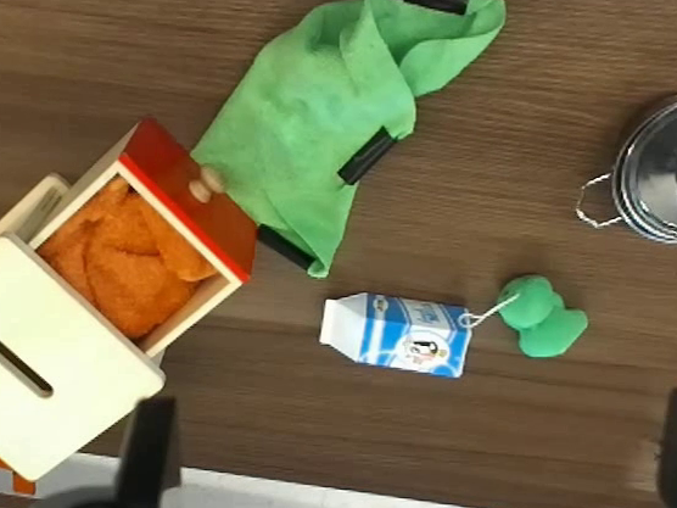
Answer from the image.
**Question:** What is the Euclidean distance between the brown table seen at (565, 46) and the point at (404, 361)?
**Answer:** 256mm

**Question:** What is the Euclidean distance between the point at (250, 89) and the point at (427, 7)?
**Answer:** 127mm

**Question:** What is the Euclidean distance between the point at (609, 300) and the point at (249, 88)?
**Answer:** 306mm

**Question:** What is the Euclidean distance between the point at (220, 189) and the point at (414, 368)?
**Answer:** 213mm

**Question:** Is it more than 1000mm from the camera to the point at (250, 89)? Yes or no?
**Answer:** No

